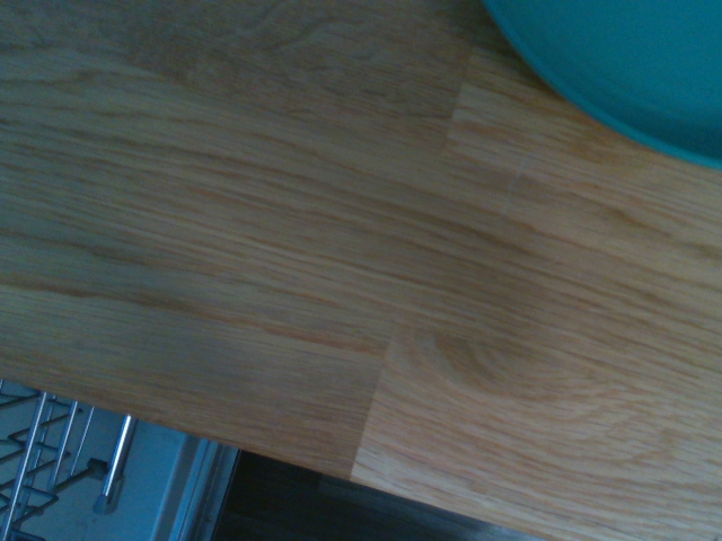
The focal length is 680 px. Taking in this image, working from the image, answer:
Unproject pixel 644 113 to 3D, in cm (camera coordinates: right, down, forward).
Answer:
(8.9, -4.8, 21.7)

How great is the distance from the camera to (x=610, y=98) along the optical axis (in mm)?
217

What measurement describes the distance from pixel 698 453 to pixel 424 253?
112 mm

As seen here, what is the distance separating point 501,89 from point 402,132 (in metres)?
0.035

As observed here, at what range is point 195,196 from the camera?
220mm

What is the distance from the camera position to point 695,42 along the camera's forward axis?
0.220 meters

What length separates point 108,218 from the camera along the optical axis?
0.221 meters

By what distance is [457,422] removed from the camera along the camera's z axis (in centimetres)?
22.4

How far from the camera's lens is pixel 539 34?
0.215 metres

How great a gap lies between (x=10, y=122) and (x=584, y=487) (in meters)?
0.220

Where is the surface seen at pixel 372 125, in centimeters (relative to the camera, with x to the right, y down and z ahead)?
(0.3, -4.5, 22.0)

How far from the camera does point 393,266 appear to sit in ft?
0.725

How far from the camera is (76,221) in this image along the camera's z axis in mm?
221

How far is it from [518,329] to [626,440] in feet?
0.168

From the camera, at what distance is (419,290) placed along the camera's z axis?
0.221 m

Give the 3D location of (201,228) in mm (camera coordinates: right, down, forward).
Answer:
(-52, -12, 221)

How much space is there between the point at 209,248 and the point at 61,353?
59mm

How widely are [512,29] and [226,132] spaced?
0.309 feet
